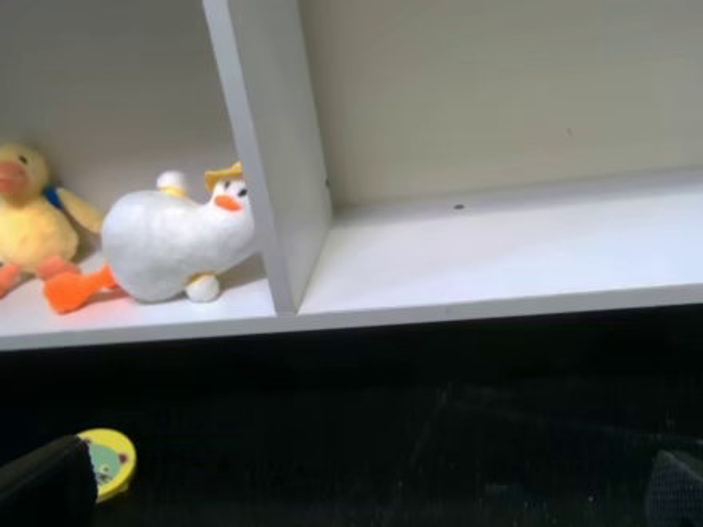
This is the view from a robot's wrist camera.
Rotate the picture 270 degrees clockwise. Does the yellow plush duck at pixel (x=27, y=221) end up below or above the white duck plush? below
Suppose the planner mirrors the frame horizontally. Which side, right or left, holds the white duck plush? right
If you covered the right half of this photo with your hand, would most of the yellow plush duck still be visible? yes
